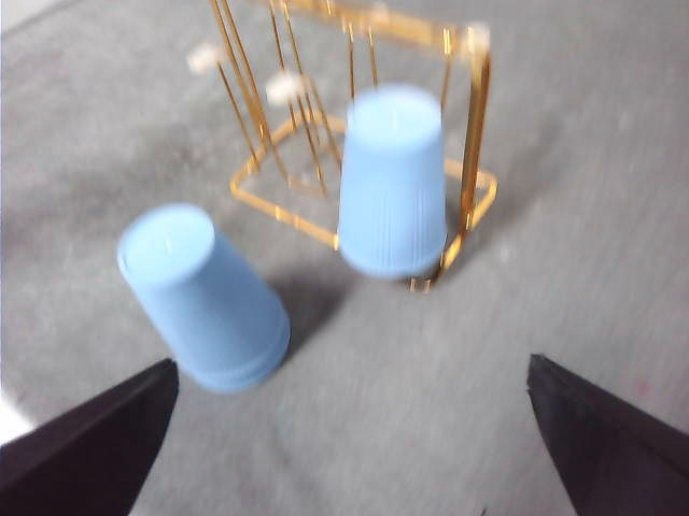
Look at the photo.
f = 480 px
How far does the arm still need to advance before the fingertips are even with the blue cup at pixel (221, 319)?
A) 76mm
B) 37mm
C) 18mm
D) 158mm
D) 158mm
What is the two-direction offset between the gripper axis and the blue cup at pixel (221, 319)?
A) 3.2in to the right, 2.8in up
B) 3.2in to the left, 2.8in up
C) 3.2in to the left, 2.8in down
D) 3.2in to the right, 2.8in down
C) 3.2in to the left, 2.8in down
